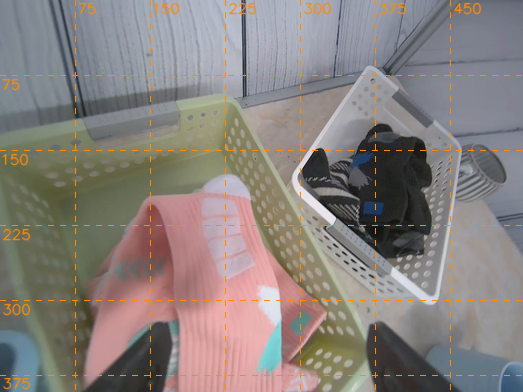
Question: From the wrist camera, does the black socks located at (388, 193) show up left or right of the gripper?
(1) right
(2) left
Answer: (1) right

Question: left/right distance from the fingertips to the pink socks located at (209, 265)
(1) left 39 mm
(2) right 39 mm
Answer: (1) left 39 mm

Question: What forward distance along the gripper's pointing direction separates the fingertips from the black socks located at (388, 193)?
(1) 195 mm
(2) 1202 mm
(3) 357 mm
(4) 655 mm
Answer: (1) 195 mm

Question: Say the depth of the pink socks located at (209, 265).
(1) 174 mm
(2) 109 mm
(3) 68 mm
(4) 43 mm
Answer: (1) 174 mm

